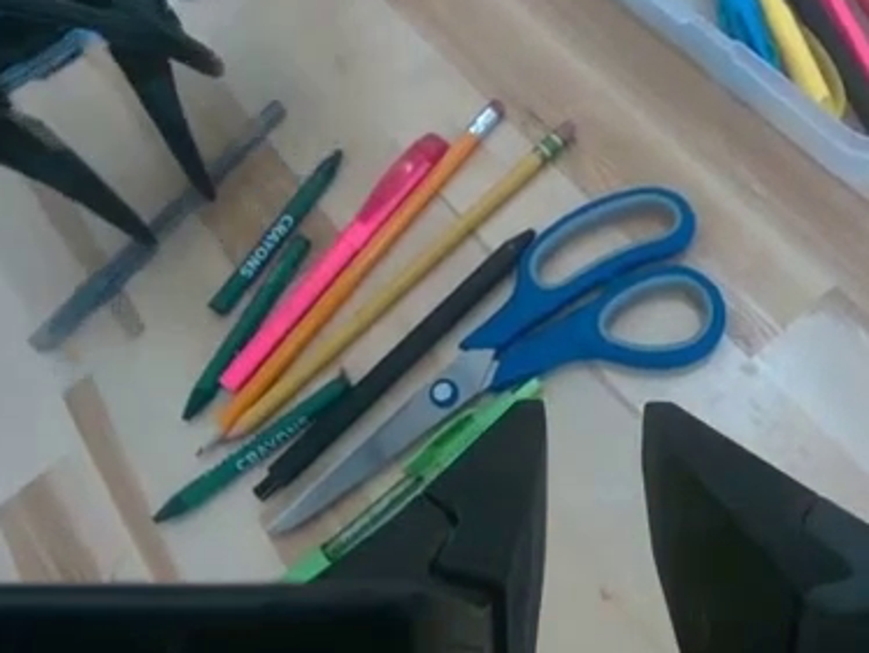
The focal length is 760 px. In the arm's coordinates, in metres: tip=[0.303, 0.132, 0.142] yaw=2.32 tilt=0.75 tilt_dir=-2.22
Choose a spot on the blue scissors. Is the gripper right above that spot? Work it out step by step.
Blue scissors: pixel (544, 331)
Where the gripper would land: (627, 528)
Gap right in the image ≈ -0.027 m
Gap up in the image ≈ 0.071 m
Image right, in the arm's axes = (cos(yaw), sin(yaw)) = (cos(2.32), sin(2.32)) = (-0.681, 0.732)
Image up, in the arm's axes = (-sin(yaw), cos(yaw)) = (-0.732, -0.681)
Move = gap right × image right + gap up × image up = -0.027 × (-0.681, 0.732) + 0.071 × (-0.732, -0.681) = (-0.034, -0.068) m
Target = tip + move = (0.303, 0.132) + (-0.034, -0.068) = (0.269, 0.064) m
Distance to move = √((-0.034)² + (-0.068)²) = 0.076 m
Lined up (within 0.02 m)? 0.076 ≥ 0.02, so no
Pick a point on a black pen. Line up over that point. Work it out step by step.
Black pen: pixel (405, 352)
Where the gripper would land: (627, 528)
Gap right in the image ≈ -0.082 m
Gap up in the image ≈ 0.066 m
Image right, in the arm's axes = (cos(yaw), sin(yaw)) = (cos(2.32), sin(2.32)) = (-0.681, 0.732)
Image up, in the arm's axes = (-sin(yaw), cos(yaw)) = (-0.732, -0.681)
Move = gap right × image right + gap up × image up = -0.082 × (-0.681, 0.732) + 0.066 × (-0.732, -0.681) = (0.008, -0.105) m
Target = tip + move = (0.303, 0.132) + (0.008, -0.105) = (0.311, 0.027) m
Distance to move = √(0.008² + (-0.105)²) = 0.105 m
Lined up already (within 0.02 m)? 0.105 ≥ 0.02, so no
